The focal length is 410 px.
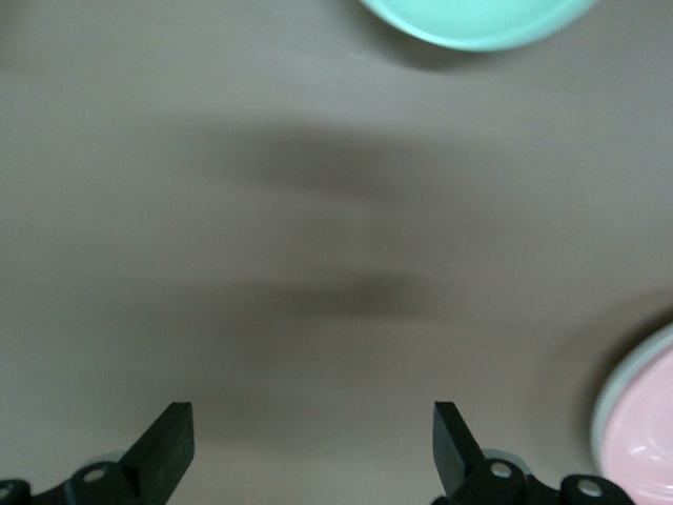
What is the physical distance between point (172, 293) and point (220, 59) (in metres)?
0.154

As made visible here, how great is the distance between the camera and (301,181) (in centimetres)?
25.3

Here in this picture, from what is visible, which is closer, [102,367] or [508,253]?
[508,253]

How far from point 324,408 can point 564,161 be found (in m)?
0.242

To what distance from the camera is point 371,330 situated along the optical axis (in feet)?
0.957

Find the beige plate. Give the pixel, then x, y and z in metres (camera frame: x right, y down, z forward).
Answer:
(609,404), at (0.192, 0.105, 0.288)

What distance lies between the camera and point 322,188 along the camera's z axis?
255 mm

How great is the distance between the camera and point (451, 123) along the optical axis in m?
0.240

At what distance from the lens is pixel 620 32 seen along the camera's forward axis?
8.74 inches

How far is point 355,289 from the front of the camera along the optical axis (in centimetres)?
28.0

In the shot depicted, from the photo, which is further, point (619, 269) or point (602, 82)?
point (619, 269)

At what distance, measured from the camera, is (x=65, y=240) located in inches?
10.53

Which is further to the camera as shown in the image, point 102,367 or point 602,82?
point 102,367

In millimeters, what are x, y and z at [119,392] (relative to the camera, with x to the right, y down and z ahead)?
(-171, 105, 313)

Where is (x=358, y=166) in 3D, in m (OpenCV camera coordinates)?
(0.011, -0.055, 0.250)

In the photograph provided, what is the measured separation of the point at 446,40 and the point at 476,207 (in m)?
0.105

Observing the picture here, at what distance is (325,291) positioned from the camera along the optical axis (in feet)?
0.920

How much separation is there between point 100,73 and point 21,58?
0.141 feet
